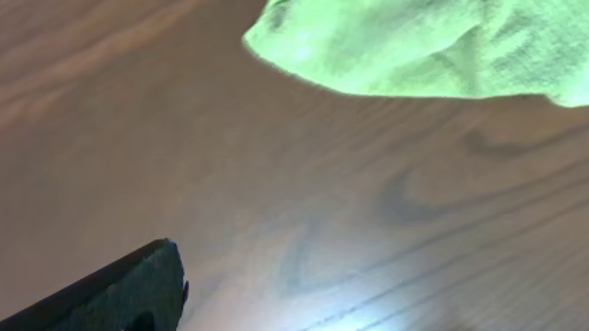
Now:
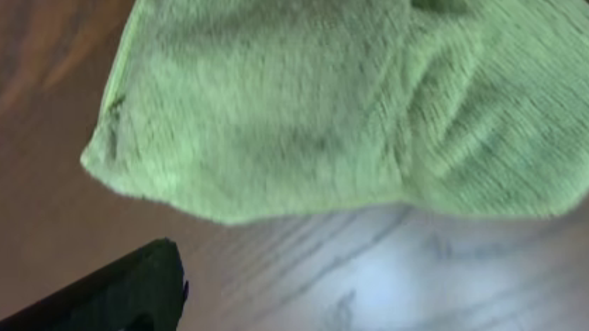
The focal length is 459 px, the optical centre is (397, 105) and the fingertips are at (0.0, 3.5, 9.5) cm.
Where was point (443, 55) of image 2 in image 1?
out of view
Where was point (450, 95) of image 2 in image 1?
[503, 7]
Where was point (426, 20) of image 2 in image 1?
out of view
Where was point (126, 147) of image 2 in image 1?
[292, 16]
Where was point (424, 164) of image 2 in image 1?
[482, 48]
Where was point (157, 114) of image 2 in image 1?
out of view
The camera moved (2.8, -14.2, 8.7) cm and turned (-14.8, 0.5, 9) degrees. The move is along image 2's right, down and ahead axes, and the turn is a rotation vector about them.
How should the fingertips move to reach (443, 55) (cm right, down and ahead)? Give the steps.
Match in image 1: out of view, so can't triangulate
Depth ≈ 17.2 cm
Right of the camera = (x - centre x) × depth / focal length = (443 - 397) × 17.2 / 459 = 1.7 cm
Down from the camera = (y - centre y) × depth / focal length = (55 - 105) × 17.2 / 459 = -1.9 cm
Offset = (right, down, depth) - fingertips = (1.7, -1.9, 17.2) - (0.0, 3.5, 9.5) = (1.7, -5.4, 7.7) cm
Between the fingers? no
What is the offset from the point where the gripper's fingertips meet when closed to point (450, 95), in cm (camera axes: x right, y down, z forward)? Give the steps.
Match in image 1: (503, 7)
Lens distortion: small
Corrected for the turn = (503, 7) rotated by (14.8, -0.5, -9) degrees = (481, -144)
Shift in y = -144 - 95 = -239 px
Pixels from centre = -144 - 105 = -249 px
Depth = (focal length × move down - pixels from centre × move ahead) / shift = (459 × (-14.2) - (-249) × 8.7) / (-239) = (-6517.8 - (-2166.3)) / (-239) = -4351.5 / (-239) = 18.2 cm
Right of the camera = (x - centre x) × depth / focal length = (450 - 397) × 18.2 / 459 = 2.1 cm
Down from the camera = (y - centre y) × depth / focal length = (95 - 105) × 18.2 / 459 = -0.4 cm
Offset = (right, down, depth) - fingertips = (2.1, -0.4, 18.2) - (0.0, 3.5, 9.5) = (2.1, -3.9, 8.7) cm
Between the fingers? no
